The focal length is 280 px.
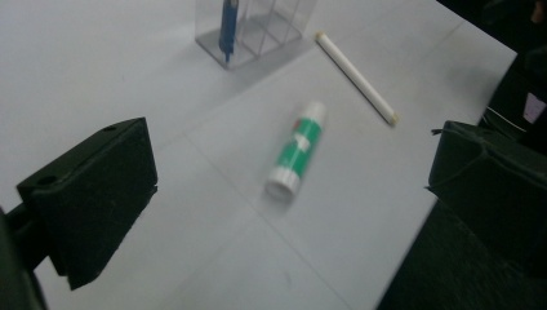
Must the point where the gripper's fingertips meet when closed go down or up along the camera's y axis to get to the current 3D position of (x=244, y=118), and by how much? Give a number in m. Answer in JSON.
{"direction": "up", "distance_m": 0.030}

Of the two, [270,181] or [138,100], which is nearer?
[270,181]

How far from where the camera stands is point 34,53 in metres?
0.23

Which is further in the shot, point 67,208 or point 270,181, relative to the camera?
point 270,181

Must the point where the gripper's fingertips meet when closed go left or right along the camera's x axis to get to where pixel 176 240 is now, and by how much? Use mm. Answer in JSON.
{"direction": "left", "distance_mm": 71}

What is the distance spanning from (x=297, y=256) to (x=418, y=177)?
15.8 centimetres

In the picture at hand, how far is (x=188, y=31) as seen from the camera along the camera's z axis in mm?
300

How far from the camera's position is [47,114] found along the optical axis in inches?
8.28

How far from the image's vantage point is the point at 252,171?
0.23 m

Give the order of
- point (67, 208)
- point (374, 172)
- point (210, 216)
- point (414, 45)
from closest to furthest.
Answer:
point (67, 208) → point (210, 216) → point (374, 172) → point (414, 45)

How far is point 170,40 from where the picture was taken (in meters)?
0.28

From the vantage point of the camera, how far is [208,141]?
0.24 metres

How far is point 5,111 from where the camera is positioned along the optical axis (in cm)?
20.3

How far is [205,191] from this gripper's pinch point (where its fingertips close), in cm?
12.4

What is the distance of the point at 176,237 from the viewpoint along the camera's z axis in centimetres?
19.1

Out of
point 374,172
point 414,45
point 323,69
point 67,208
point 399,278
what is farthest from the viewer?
point 414,45

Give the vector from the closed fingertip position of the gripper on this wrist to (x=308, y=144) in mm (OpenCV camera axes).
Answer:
(25, -5, 126)

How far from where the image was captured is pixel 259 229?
0.688 ft

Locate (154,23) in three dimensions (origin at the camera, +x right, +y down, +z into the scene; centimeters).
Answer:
(-12.5, -13.7, 29.1)

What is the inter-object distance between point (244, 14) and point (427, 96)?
0.26 meters

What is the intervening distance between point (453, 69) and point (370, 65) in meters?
0.15

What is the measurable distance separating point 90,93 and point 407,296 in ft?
1.00

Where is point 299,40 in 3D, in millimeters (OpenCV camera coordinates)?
(32, -141, 344)

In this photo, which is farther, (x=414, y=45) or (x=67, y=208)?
(x=414, y=45)

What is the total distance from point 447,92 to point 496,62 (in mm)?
178

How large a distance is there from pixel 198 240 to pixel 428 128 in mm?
284

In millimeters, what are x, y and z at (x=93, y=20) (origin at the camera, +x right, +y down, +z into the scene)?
(-176, -132, 271)
